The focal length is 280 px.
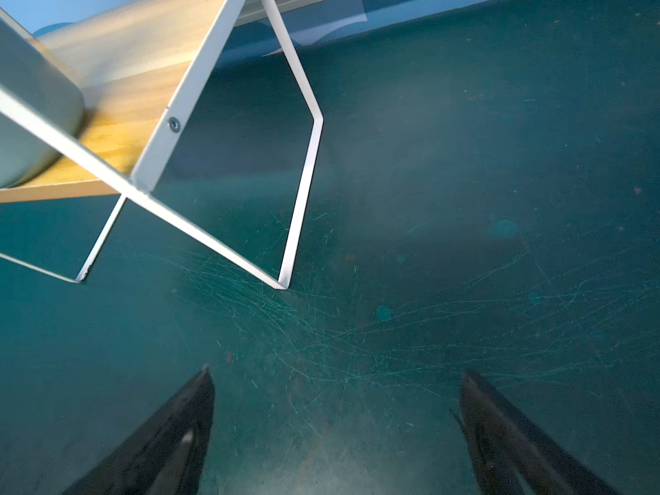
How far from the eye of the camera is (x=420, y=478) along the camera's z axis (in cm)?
18.1

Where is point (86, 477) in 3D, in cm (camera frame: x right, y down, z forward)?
(-5.4, 4.8, 6.3)

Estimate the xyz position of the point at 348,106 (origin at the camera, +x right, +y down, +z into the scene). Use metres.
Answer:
(0.023, -0.168, 0.350)

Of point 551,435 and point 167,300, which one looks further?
point 167,300

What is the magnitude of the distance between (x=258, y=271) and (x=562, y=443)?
22.5 centimetres

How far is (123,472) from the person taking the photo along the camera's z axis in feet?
0.216

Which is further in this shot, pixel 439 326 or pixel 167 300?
pixel 167 300

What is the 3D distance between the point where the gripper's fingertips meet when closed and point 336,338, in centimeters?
13.8

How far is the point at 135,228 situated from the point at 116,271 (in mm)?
57

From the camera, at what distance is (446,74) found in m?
0.323

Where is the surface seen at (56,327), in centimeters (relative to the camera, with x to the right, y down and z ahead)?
(-32.4, 8.9, 33.1)

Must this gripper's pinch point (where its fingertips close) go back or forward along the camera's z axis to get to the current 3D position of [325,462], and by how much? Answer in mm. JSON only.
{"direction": "forward", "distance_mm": 103}

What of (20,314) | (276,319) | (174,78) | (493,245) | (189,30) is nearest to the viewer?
(174,78)

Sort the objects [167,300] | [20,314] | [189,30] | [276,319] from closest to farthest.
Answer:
[189,30] → [276,319] → [167,300] → [20,314]

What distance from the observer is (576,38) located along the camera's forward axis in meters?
0.292

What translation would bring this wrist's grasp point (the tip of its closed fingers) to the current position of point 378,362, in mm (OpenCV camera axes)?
(37, 35, 120)

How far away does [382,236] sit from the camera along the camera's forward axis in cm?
26.0

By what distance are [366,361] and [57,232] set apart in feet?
1.618

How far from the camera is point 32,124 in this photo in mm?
98

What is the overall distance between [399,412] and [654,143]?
0.289 meters

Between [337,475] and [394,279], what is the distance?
0.138 m

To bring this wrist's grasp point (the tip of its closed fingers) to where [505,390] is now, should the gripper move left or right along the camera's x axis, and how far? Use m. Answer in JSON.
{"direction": "right", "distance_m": 0.116}

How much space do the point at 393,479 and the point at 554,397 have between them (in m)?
0.114

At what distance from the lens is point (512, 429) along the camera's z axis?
74 millimetres

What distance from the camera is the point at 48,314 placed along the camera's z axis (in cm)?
34.5

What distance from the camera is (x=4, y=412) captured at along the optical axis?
11.77 inches

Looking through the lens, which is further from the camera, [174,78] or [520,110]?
[520,110]
